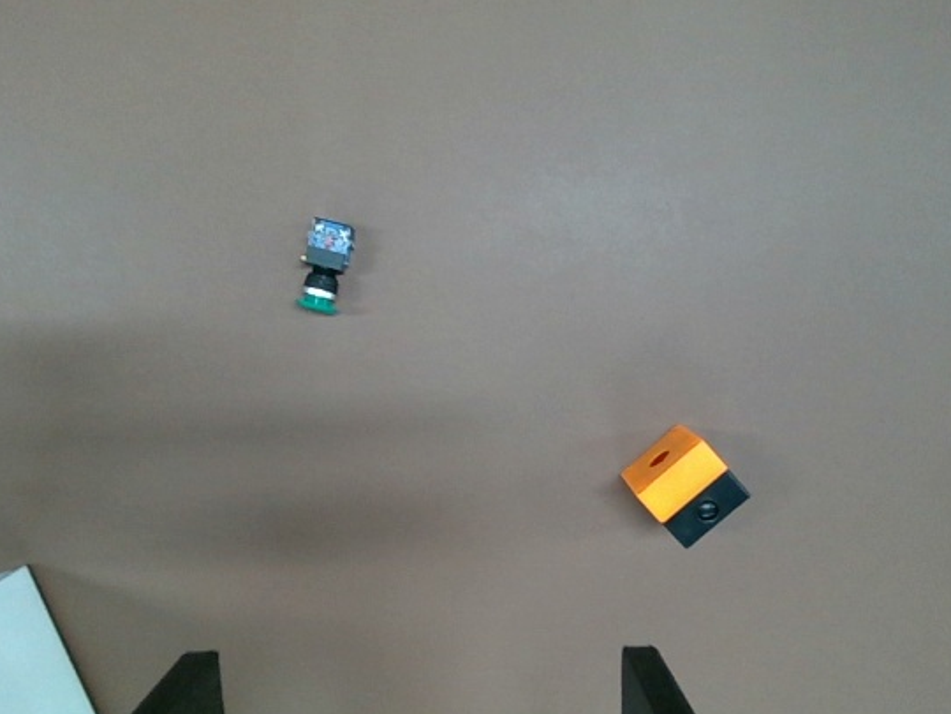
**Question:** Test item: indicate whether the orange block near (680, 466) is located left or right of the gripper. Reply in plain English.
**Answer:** The lateral correction needed for the orange block near (680, 466) is to the right.

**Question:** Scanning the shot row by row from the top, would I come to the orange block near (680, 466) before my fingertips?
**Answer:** Yes.

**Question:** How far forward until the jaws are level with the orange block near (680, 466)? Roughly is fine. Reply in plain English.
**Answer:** Counting only the direction the gripper points, the orange block near (680, 466) is ahead of the jaw tips by 40 centimetres.

